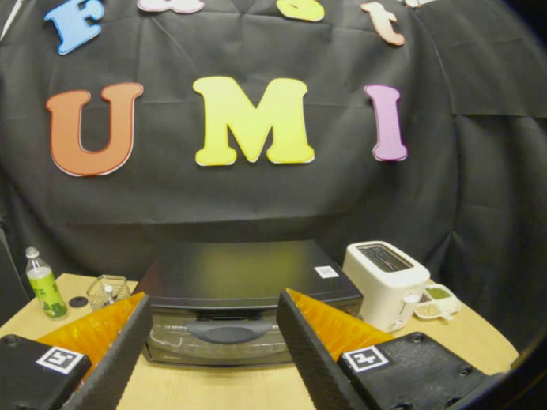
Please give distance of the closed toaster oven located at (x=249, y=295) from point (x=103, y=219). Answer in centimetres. Around 52.1 cm.
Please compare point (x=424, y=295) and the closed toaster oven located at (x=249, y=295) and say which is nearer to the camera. The closed toaster oven located at (x=249, y=295).
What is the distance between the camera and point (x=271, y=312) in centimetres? Around 30.6 cm.
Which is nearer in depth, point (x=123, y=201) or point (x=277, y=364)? Point (x=277, y=364).
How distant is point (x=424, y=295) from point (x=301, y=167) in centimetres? Around 53.6 cm.
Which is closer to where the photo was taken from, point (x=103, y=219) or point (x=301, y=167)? Point (x=103, y=219).
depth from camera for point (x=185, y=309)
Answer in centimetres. Around 28.4 cm.
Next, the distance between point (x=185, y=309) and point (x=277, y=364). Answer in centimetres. Around 21.5 cm.
